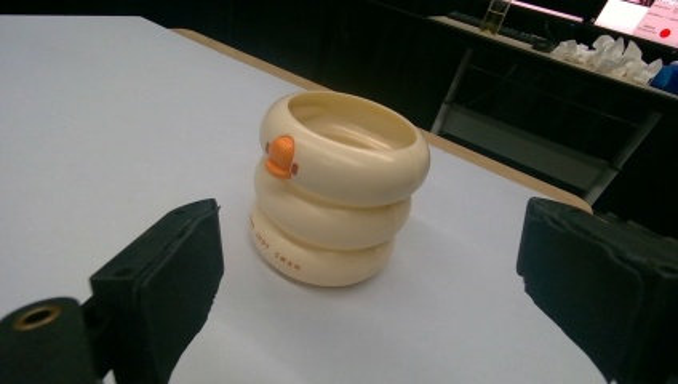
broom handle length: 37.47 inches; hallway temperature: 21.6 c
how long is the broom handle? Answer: the broom handle is 37.47 inches long.
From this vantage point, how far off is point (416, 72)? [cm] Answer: 183cm
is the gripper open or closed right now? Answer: the gripper is open.
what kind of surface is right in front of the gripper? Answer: a white tabletop
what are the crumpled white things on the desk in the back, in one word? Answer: tissues
